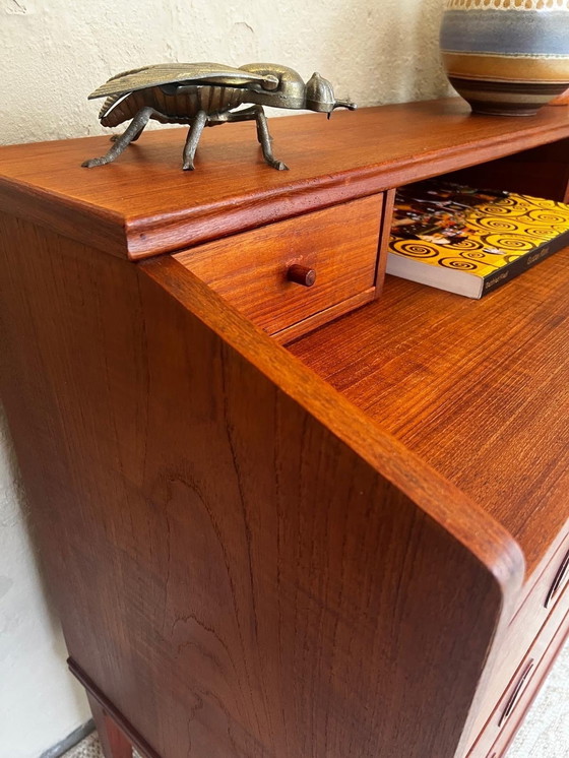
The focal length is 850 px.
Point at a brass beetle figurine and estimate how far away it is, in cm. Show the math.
Position in the image: (206, 102)
Edge pixels: (101, 110), (353, 104)
Apparent size = √((353 − 101)² + (110 − 104)²) = 252 px
Actual size ≈ 20.4 cm
Distance = focal length × actual size ÷ apparent size = 850 × 20.4 ÷ 252 = 68.8 cm
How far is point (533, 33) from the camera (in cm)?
98.5
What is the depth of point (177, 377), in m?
0.61
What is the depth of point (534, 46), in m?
0.99
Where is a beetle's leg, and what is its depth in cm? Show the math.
Position in the image: (124, 138)
Edge pixels: (86, 168), (153, 109)
Apparent size = √((153 − 86)² + (168 − 109)²) = 89 px
Actual size ≈ 7.3 cm
Distance = focal length × actual size ÷ apparent size = 850 × 7.3 ÷ 89 = 69.7 cm
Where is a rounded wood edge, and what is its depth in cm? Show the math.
Position in the image: (352, 427)
Edge pixels: (153, 259), (522, 576)
Apparent size = √((522 − 153)² + (576 − 259)²) = 486 px
Actual size ≈ 30.7 cm
Distance = focal length × actual size ÷ apparent size = 850 × 30.7 ÷ 486 = 53.7 cm
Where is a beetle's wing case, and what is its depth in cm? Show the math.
Position in the image: (178, 77)
Edge pixels: (90, 93), (273, 77)
Apparent size = √((273 − 90)² + (93 − 77)²) = 184 px
Actual size ≈ 14.1 cm
Distance = focal length × actual size ÷ apparent size = 850 × 14.1 ÷ 184 = 65.1 cm
